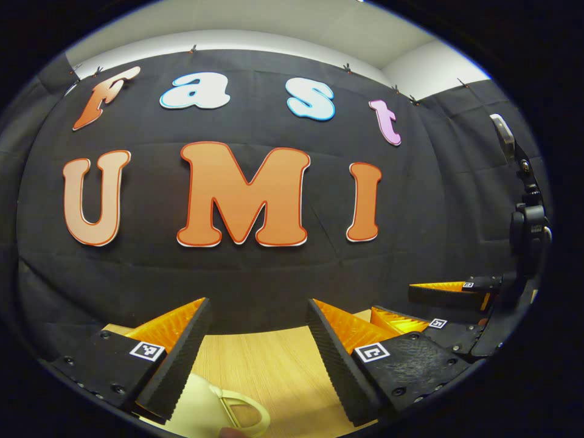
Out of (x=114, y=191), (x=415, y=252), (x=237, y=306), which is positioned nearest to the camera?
(x=114, y=191)

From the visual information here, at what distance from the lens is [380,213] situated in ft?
2.33

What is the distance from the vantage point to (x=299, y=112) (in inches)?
21.83

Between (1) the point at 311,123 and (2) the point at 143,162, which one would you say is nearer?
(2) the point at 143,162

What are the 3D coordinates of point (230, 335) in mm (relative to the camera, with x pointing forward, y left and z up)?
(513, 187, -440)

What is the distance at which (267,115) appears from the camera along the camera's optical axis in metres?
0.51

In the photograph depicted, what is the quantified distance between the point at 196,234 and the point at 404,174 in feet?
2.86

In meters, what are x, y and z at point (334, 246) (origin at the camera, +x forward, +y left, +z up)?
(0.624, -0.143, -0.099)

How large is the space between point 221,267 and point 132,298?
1.009 feet

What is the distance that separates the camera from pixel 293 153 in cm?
54.8

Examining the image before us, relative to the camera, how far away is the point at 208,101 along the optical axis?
0.44 metres

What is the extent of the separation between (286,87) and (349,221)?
57.9cm

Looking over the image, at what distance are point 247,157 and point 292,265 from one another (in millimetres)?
376

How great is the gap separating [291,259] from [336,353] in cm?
50.6

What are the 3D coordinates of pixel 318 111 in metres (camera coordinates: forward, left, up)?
(0.582, -0.108, 0.422)

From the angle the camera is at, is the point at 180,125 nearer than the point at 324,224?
Yes

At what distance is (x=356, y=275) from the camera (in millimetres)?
668

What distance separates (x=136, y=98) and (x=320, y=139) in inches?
25.33

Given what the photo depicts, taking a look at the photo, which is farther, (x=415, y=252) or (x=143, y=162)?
(x=415, y=252)

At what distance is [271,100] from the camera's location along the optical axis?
20.50 inches

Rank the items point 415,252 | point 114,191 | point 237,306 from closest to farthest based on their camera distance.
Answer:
point 114,191
point 237,306
point 415,252

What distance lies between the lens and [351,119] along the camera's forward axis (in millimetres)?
649

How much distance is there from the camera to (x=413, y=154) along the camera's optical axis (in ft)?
2.64
